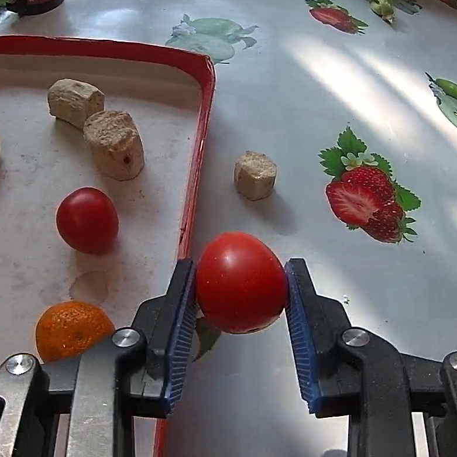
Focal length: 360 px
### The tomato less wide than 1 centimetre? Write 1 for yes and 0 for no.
0

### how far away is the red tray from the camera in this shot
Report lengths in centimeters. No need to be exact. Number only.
21

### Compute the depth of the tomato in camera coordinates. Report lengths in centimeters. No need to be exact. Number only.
10

